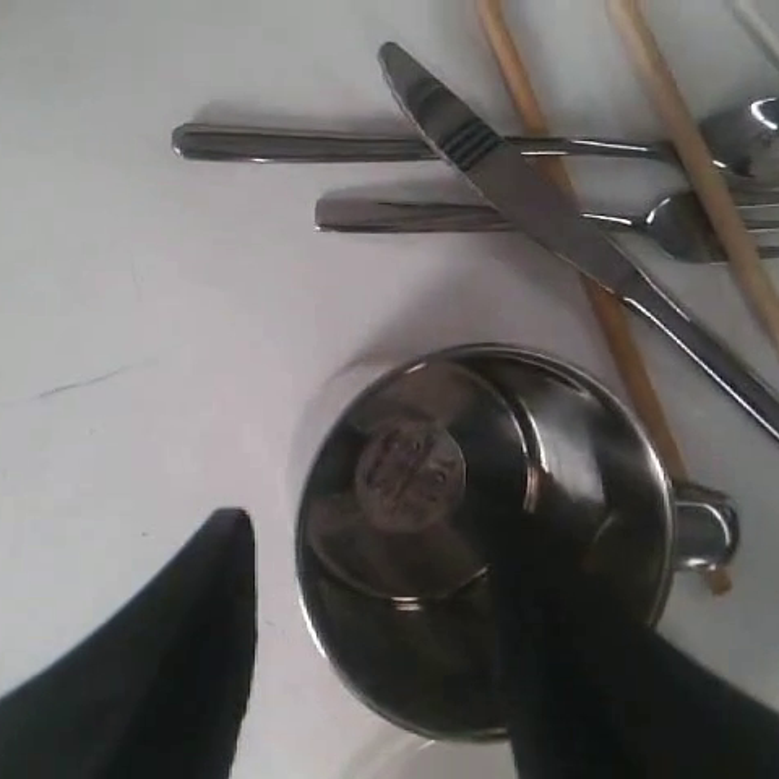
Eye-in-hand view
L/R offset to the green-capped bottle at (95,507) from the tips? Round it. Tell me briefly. I can't tell, because I don't see any green-capped bottle.
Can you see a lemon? no
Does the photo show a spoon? yes
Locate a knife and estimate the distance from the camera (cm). (560,210), 25 cm
